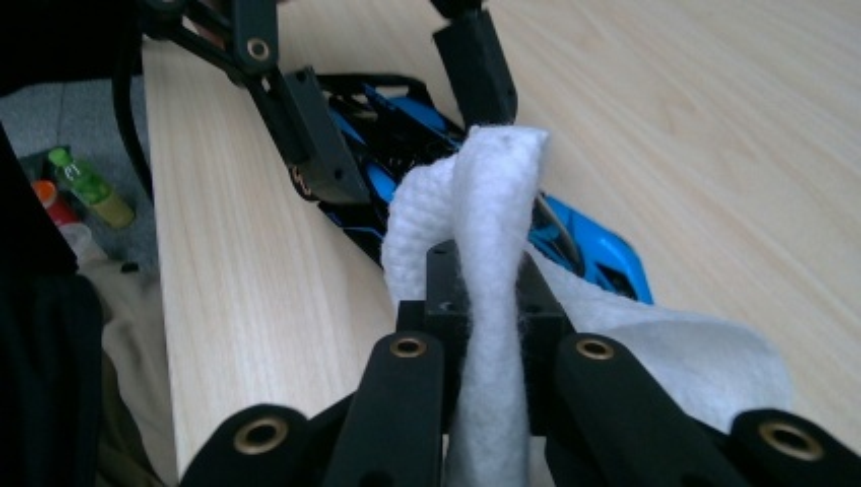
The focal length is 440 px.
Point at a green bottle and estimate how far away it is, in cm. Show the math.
Pixel: (76, 173)
Edge pixels: (52, 150), (125, 223)
Size in pixels = sqrt((125 - 52)^2 + (223 - 150)^2) = 103 px
Actual size ≈ 20.8 cm
Distance = focal length * actual size / size in pixels = 440 * 20.8 / 103 = 88.9 cm
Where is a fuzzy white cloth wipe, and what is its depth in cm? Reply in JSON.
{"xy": [464, 197], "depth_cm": 9.2}
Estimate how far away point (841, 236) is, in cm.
17.6
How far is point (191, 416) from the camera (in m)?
0.140
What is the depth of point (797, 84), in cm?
23.3
